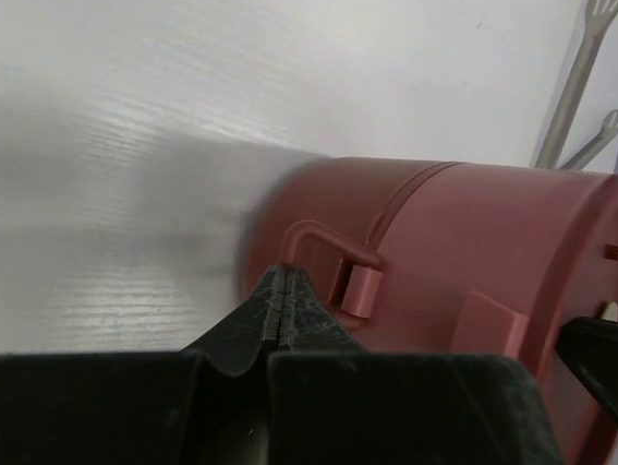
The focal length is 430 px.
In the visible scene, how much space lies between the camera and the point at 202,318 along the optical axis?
0.233 meters

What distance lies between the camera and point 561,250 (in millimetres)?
124

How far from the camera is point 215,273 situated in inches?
9.18

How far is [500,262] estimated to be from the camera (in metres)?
0.133

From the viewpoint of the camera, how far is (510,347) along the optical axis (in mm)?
116

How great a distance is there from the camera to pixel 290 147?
0.821 ft

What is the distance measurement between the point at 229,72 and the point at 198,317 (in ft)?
0.427

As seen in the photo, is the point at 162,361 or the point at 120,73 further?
the point at 120,73

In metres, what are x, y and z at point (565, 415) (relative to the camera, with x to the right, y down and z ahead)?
(0.103, 0.074, 0.172)

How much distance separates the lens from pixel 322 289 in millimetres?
166

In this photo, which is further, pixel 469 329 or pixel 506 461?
pixel 469 329

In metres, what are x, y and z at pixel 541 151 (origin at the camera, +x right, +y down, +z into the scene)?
(0.256, -0.090, 0.469)

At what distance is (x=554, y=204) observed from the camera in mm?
138

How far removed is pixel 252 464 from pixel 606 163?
2.400 feet

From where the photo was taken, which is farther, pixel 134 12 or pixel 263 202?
pixel 263 202

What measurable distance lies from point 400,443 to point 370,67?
28.2cm

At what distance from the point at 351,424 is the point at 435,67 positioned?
340 millimetres
